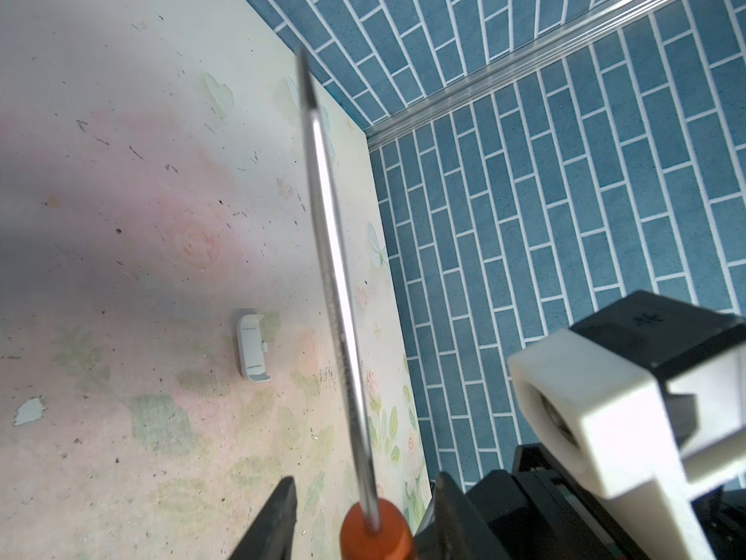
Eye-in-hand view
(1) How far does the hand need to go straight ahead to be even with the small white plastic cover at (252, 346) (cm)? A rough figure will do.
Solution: 18cm
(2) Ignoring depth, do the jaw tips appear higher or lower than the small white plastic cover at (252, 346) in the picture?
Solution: Lower
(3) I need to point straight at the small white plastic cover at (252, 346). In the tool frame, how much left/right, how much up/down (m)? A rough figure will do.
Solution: Left 0.10m; down 0.07m
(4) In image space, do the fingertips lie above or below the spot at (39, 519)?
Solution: Above
